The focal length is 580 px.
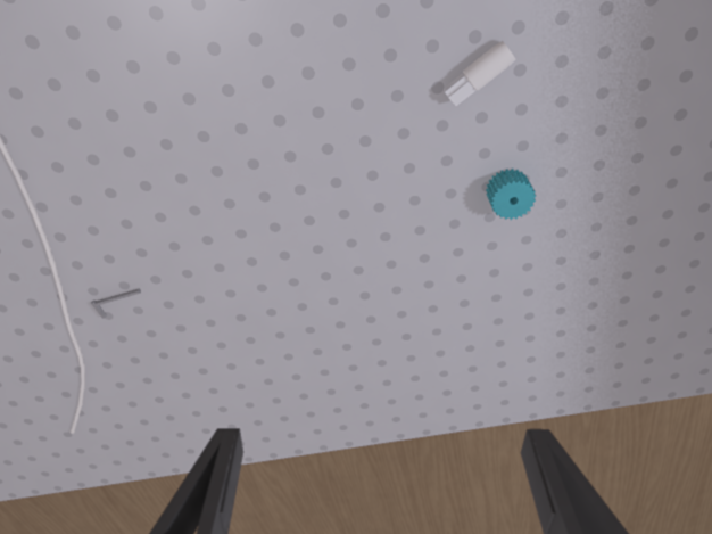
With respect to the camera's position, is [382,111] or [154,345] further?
[154,345]

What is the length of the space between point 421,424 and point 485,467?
167.1cm

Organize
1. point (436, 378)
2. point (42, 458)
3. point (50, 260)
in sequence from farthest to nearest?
point (42, 458)
point (436, 378)
point (50, 260)

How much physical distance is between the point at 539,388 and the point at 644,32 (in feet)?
0.999

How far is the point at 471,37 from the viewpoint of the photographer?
1.103ft

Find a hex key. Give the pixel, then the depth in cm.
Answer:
(112, 298), 43.8 cm

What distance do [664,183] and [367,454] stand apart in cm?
176.1

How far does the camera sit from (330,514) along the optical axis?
7.246ft

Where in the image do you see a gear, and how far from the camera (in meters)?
(511, 194), 0.377 meters

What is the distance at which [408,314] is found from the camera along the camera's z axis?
1.510ft

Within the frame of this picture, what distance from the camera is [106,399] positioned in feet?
1.670

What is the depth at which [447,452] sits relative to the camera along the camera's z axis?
200.3cm

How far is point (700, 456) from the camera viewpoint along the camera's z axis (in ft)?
6.732

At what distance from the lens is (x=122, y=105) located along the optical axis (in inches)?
13.97

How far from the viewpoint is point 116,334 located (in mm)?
465

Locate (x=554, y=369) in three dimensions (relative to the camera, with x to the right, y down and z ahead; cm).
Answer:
(17.3, 8.9, 50.1)

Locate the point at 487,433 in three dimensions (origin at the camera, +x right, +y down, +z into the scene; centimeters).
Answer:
(44.5, 56.2, 194.7)

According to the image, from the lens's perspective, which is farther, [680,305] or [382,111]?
[680,305]

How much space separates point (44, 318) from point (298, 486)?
181.3 centimetres

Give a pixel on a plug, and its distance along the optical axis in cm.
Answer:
[479, 73], 33.6 cm
